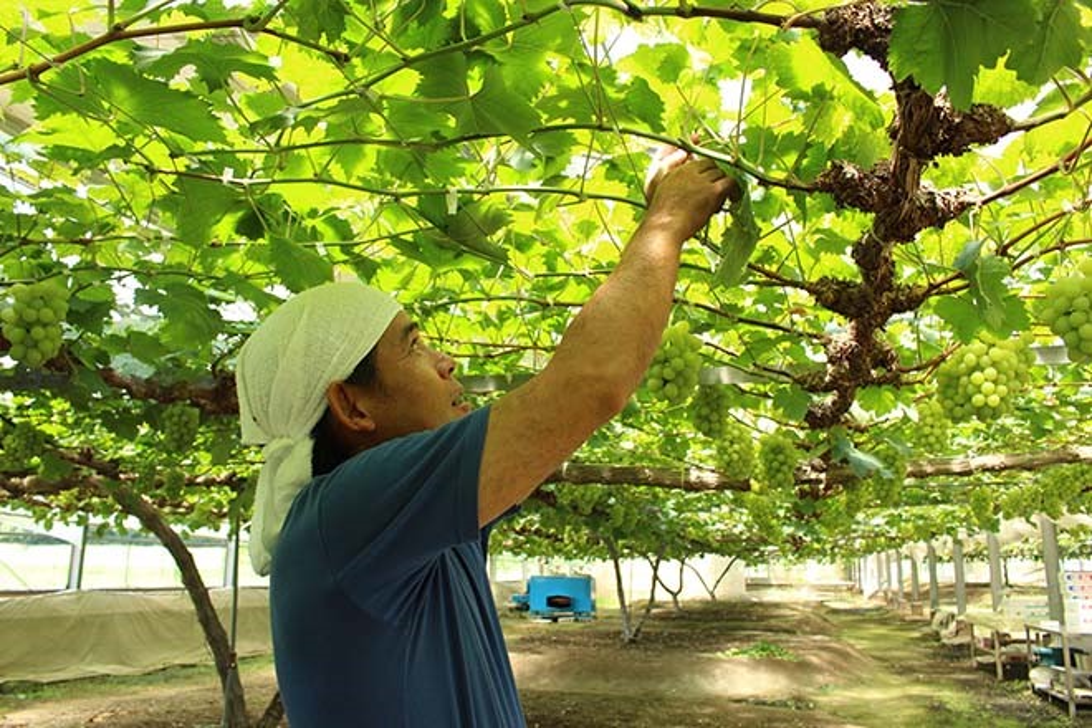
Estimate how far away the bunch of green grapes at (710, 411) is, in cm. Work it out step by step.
Opposite edges: (710, 384), (710, 438)
Actual size ≈ 24.3 cm
Size in pixels = 438 − 384 = 54 px
Focal length ≈ 880 px
Depth = focal length × actual size / size in pixels = 880 × 24.3 / 54 = 396.0 cm
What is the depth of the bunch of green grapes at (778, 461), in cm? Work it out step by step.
Opposite edges: (777, 433), (777, 488)
Actual size ≈ 32.9 cm
Size in pixels = 488 − 433 = 55 px
Depth = focal length × actual size / size in pixels = 880 × 32.9 / 55 = 526.4 cm
